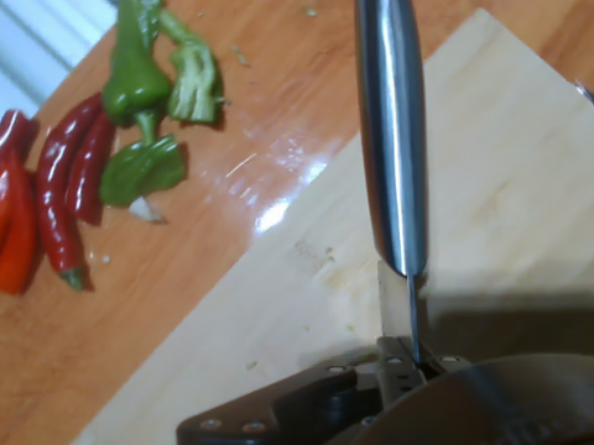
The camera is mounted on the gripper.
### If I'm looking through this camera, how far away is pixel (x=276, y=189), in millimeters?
~316 mm

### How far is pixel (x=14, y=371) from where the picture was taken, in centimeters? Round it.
~33 cm

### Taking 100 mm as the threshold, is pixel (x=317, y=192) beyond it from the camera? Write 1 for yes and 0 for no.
1

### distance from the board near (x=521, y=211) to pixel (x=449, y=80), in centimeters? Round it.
~8 cm

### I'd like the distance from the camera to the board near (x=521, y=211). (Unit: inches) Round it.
~11 in

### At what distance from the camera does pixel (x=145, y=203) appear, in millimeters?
~317 mm

